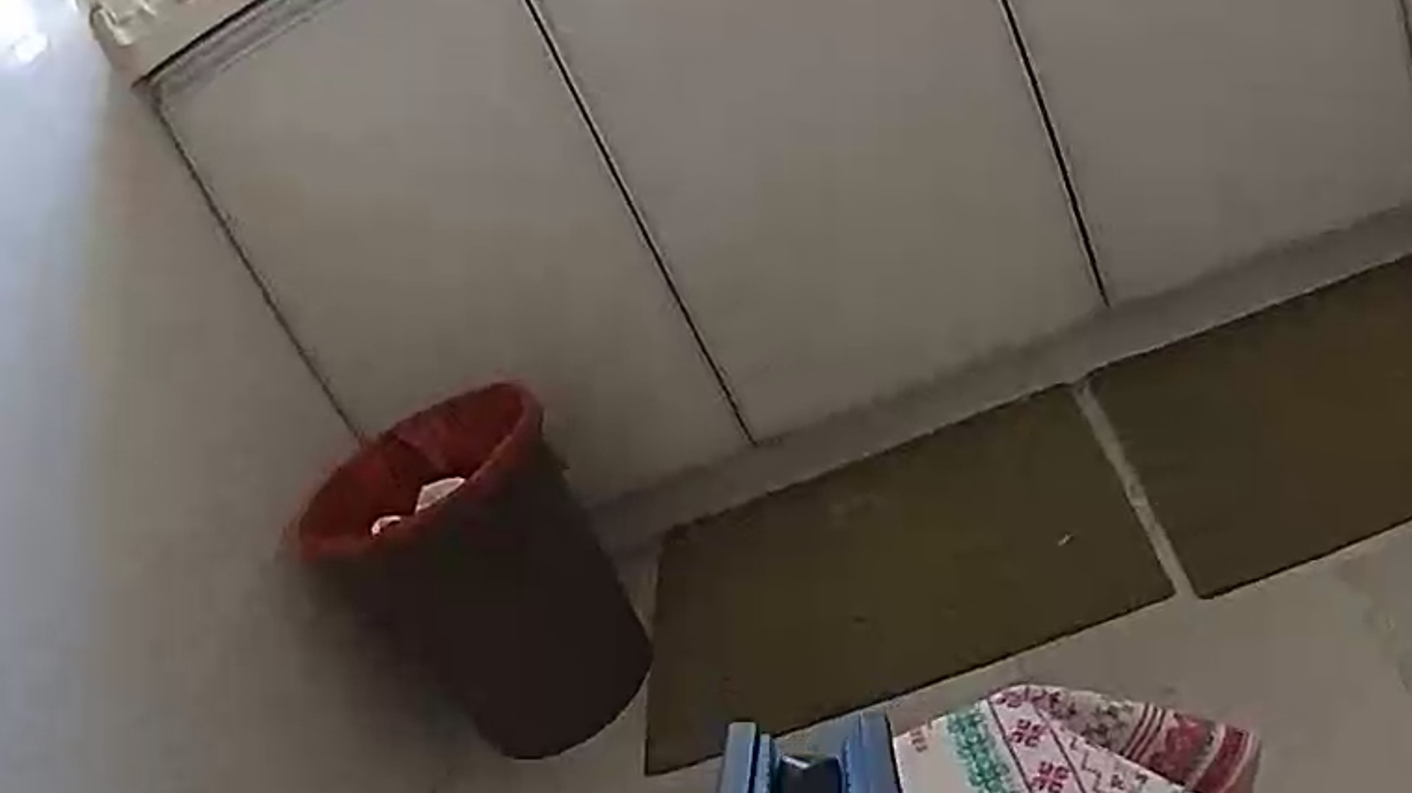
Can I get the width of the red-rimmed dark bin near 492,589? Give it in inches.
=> 8.6 inches
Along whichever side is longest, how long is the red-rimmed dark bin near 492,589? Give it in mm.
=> It comes to about 367 millimetres.
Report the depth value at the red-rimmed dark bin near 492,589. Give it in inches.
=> About 38.8 inches.
